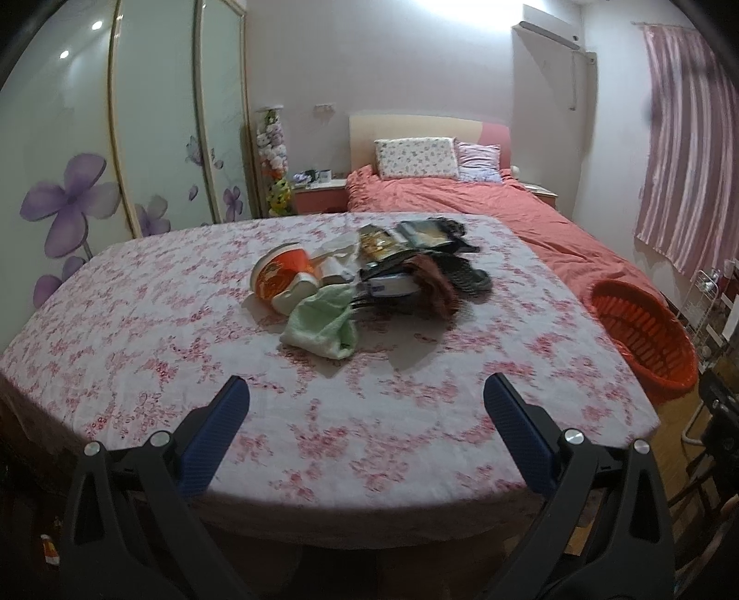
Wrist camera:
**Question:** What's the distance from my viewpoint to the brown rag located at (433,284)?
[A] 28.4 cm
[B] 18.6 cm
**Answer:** A

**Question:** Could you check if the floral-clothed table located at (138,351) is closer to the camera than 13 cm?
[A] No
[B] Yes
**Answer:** A

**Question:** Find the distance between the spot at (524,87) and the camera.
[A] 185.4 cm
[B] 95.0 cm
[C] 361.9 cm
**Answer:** A

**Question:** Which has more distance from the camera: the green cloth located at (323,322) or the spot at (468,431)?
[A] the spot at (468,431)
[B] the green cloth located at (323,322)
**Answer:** B

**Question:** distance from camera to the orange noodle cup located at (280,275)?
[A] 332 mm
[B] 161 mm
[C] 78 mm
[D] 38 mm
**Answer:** A

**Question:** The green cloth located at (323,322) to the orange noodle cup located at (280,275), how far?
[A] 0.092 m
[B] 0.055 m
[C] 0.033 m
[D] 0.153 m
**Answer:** A

